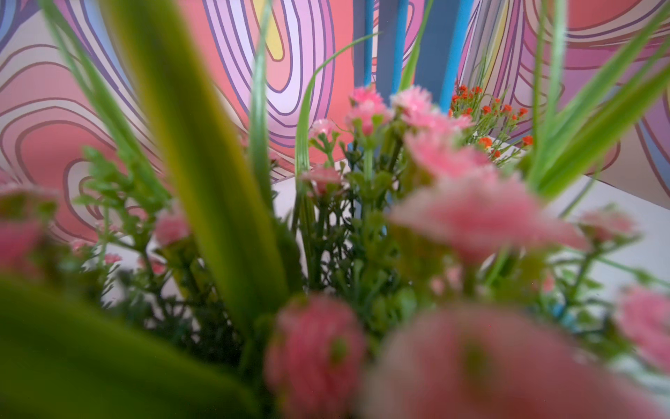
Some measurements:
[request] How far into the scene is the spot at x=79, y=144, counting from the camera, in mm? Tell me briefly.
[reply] About 306mm.
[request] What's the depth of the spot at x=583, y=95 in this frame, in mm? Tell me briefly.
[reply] The camera is 77mm from the spot at x=583, y=95.
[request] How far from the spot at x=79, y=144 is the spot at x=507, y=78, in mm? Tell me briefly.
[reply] That's roughly 774mm.
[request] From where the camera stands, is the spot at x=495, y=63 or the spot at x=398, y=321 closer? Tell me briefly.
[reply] It's the spot at x=398, y=321.
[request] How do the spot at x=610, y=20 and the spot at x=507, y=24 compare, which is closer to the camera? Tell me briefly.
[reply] the spot at x=610, y=20
